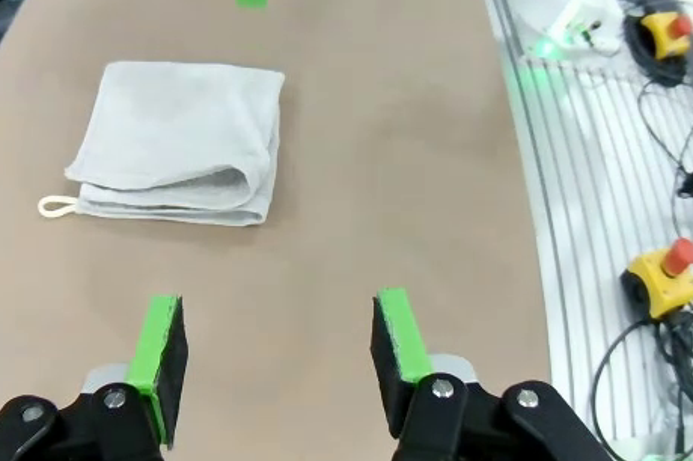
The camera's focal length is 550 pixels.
**Is the towel at (181,140) more than 10 centimeters wide?**
Yes

**Please say which way the towel at (181,140) must be moved horizontally for it to be centred in this photo.**
Right

